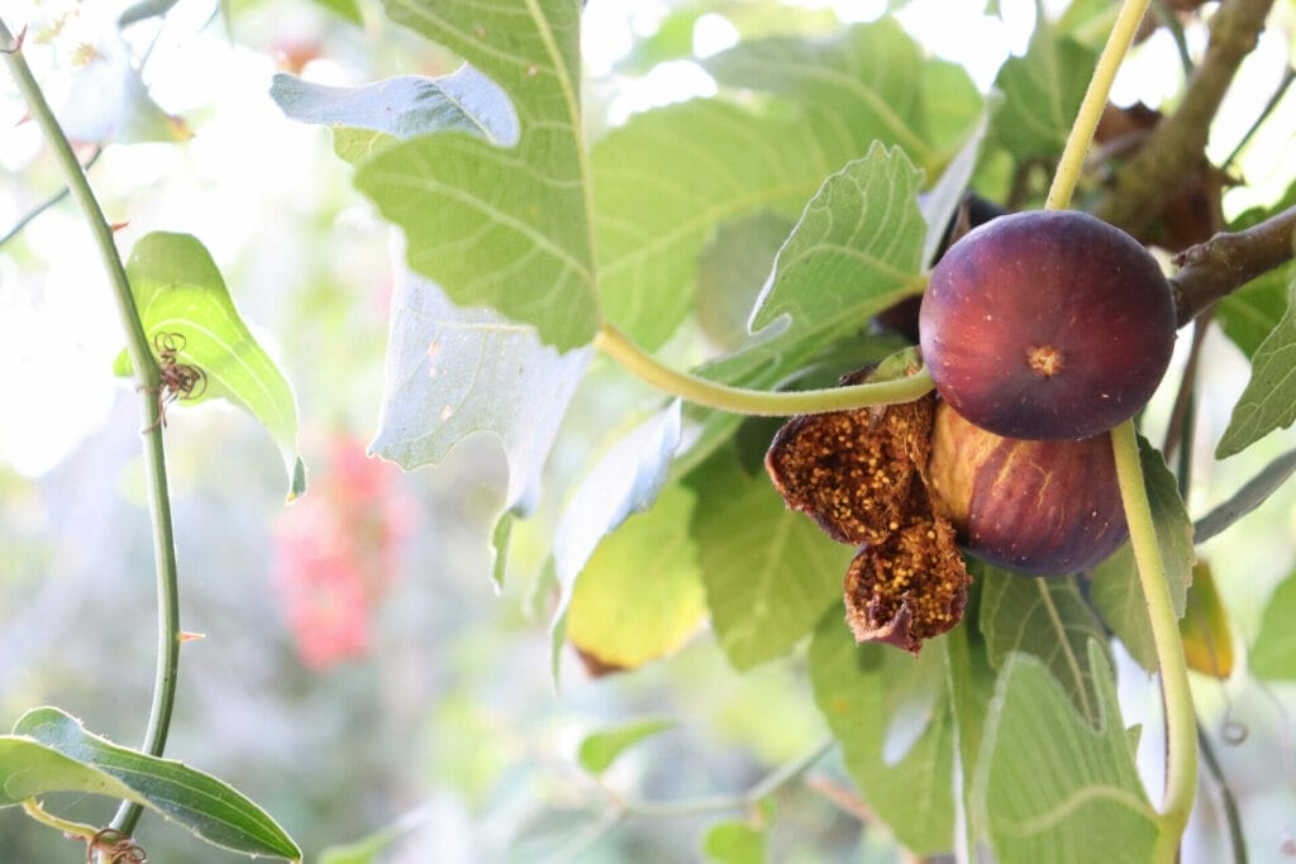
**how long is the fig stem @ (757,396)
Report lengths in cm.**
5.9 cm

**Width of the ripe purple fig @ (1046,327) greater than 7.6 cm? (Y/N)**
N

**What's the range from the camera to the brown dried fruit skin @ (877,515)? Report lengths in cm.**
35.6 cm

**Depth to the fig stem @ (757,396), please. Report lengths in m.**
0.329 m

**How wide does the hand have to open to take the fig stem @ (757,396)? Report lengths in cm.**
0.4 cm

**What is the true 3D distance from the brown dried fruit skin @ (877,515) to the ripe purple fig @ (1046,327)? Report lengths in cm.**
5.7 cm

